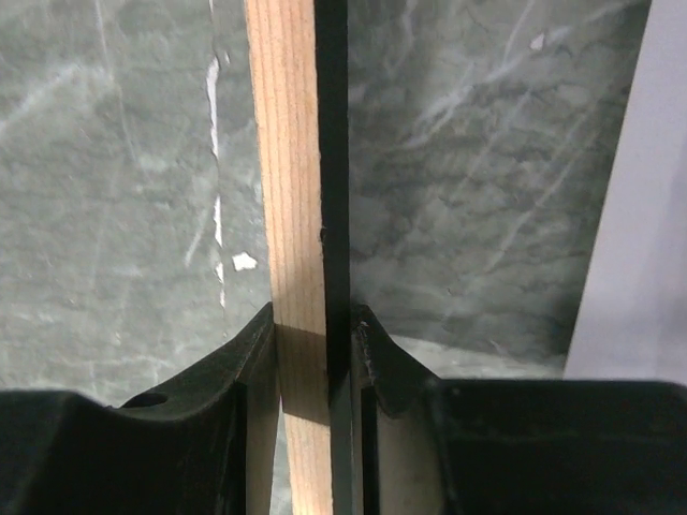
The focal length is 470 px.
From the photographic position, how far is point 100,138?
150 millimetres

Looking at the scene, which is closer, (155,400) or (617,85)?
(155,400)

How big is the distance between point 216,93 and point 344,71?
4.0 centimetres

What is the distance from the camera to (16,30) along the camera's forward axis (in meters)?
0.141

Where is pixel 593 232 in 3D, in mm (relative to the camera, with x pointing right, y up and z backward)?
(65, 7, -122)

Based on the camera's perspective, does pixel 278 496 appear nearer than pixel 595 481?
No

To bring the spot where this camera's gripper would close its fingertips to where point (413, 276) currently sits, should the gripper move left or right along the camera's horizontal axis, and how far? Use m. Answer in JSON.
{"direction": "right", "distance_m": 0.029}

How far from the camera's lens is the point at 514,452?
0.101 feet

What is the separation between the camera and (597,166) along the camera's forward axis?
11.4 centimetres

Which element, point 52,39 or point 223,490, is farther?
point 52,39

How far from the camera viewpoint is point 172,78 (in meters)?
0.134

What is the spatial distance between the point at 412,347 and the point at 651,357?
6.7 centimetres

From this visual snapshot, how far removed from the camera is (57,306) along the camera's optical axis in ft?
0.627

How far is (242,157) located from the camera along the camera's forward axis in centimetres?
13.9

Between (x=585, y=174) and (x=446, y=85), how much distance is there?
0.041 meters

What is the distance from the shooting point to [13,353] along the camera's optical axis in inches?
8.44

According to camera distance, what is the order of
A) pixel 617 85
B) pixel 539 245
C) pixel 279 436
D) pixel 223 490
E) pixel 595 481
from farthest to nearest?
pixel 279 436, pixel 539 245, pixel 617 85, pixel 223 490, pixel 595 481

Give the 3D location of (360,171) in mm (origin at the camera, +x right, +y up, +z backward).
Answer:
(5, 24, -131)

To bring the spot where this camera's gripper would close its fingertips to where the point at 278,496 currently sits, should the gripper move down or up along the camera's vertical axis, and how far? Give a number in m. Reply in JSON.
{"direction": "down", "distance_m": 0.087}

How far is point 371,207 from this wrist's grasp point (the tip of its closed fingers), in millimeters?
39

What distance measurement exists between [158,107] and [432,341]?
0.111 metres

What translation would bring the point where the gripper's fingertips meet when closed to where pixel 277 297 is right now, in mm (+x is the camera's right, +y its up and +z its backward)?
(-10, 8, 29)

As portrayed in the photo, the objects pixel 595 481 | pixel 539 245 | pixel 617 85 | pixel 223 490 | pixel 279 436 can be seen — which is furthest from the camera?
pixel 279 436

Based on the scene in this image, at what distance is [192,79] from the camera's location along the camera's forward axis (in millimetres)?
133

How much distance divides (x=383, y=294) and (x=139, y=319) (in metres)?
0.100

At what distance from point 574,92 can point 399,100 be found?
0.041m

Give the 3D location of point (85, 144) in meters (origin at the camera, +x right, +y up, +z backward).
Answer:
(-0.086, 0.038, -0.153)
